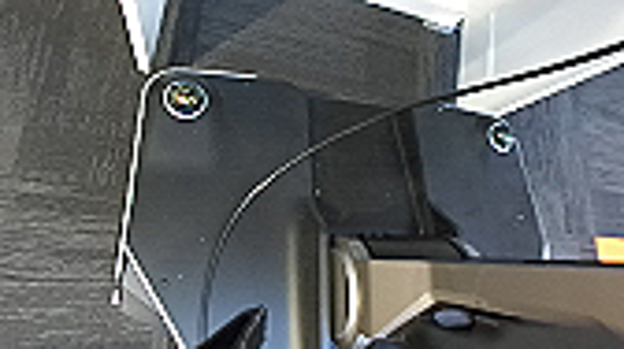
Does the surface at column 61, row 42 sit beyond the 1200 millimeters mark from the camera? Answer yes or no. no
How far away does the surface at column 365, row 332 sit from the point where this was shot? Its depth is about 328 millimeters.
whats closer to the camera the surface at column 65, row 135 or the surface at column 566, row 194 The surface at column 65, row 135 is in front.
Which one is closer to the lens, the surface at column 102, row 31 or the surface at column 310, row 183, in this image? That would be the surface at column 310, row 183.
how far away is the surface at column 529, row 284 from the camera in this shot Looks like 196 millimeters.
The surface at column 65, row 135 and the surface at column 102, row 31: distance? Straight line: 226 millimeters.
